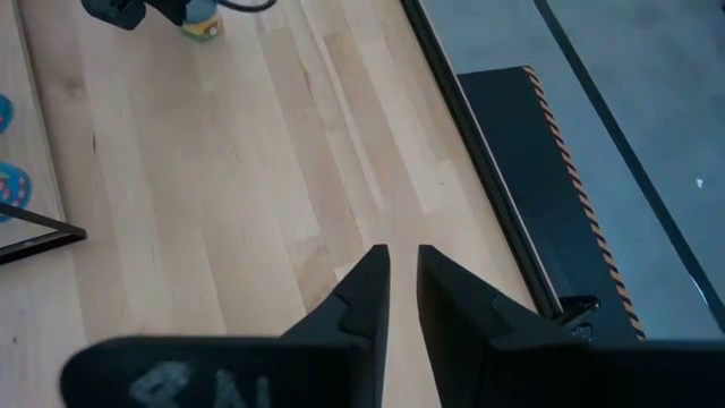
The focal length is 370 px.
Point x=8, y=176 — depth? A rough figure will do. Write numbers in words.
three hundred seventy-one millimetres
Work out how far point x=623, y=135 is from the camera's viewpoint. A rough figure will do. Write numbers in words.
one thousand seven hundred millimetres
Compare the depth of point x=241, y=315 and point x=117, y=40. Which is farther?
point x=117, y=40
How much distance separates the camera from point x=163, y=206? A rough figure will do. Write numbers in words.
four hundred fifty-five millimetres
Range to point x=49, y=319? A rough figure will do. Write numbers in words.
four hundred two millimetres
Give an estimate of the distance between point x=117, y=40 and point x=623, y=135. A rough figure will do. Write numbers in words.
one thousand nine hundred seventy-five millimetres
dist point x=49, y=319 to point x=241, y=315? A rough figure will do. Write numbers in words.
two hundred seven millimetres
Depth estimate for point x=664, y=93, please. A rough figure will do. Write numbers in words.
one thousand eight hundred sixteen millimetres
